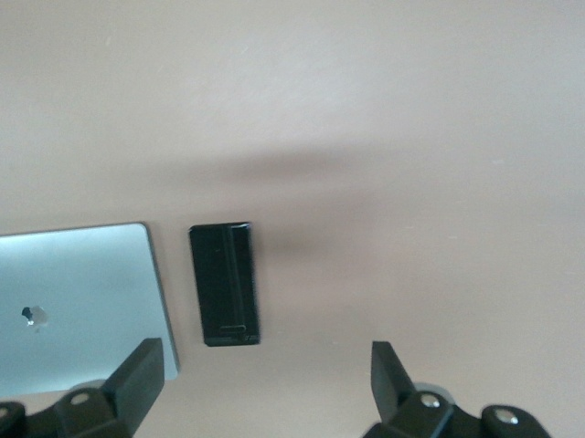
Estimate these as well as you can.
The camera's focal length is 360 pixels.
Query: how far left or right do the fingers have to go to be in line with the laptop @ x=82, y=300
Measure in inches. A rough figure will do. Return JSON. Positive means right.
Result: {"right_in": -10}
